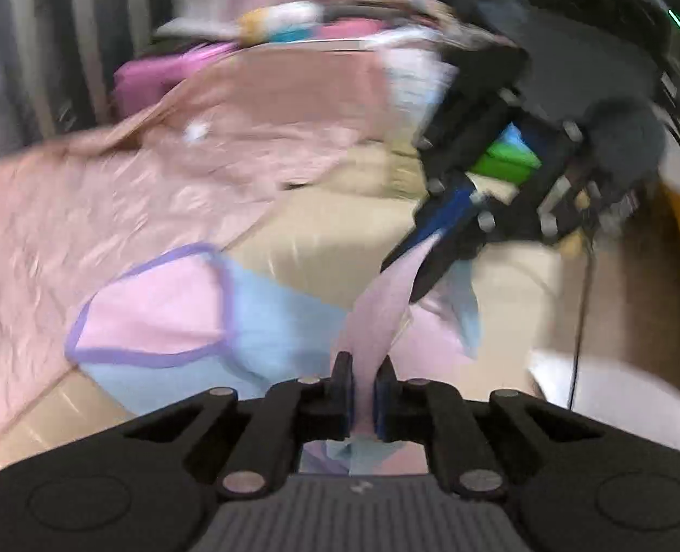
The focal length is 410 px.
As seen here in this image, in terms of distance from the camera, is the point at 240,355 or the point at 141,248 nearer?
the point at 240,355

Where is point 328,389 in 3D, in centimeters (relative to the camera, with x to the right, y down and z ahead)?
(-0.3, 3.1, 10.7)

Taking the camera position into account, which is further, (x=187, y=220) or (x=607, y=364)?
(x=187, y=220)

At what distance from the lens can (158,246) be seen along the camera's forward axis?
0.379 meters

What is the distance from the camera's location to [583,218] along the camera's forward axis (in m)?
0.143

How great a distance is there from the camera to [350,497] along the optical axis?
5.4 cm

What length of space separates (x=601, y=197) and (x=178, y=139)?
55.6 cm

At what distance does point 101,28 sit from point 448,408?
909 millimetres

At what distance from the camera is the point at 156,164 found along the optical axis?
532 mm

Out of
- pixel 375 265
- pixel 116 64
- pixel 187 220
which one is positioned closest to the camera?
pixel 375 265

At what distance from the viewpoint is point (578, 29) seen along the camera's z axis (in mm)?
146

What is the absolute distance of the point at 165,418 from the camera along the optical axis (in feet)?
0.256

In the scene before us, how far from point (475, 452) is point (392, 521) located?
0.024 m

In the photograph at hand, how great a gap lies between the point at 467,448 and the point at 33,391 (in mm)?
327

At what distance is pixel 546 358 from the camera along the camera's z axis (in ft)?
0.840

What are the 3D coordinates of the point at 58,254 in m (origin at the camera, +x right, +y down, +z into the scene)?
(-0.322, -0.022, 0.383)

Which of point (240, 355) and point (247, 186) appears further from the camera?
point (247, 186)

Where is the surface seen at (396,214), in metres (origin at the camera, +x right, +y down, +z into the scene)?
(0.057, -0.062, 0.406)

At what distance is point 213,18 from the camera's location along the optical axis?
0.665 metres

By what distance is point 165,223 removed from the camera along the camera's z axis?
410 mm

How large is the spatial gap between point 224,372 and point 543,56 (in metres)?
0.271

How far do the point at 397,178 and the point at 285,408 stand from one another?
37.0cm

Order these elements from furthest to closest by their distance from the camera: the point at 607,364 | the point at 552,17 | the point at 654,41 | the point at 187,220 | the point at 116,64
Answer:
the point at 116,64, the point at 187,220, the point at 607,364, the point at 552,17, the point at 654,41
